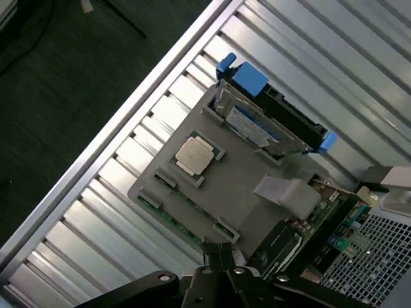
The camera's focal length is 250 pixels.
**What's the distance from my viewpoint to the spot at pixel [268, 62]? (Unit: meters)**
The depth is 0.377 meters.

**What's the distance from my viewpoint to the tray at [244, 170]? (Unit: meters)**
The depth is 0.364 meters.

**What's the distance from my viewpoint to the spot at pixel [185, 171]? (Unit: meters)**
The depth is 0.352 meters.

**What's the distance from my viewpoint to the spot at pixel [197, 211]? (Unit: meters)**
The depth is 0.359 meters.

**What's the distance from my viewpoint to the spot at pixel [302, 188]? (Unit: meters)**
The depth is 0.227 meters.

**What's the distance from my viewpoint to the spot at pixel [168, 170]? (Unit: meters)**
The depth is 0.361 meters.

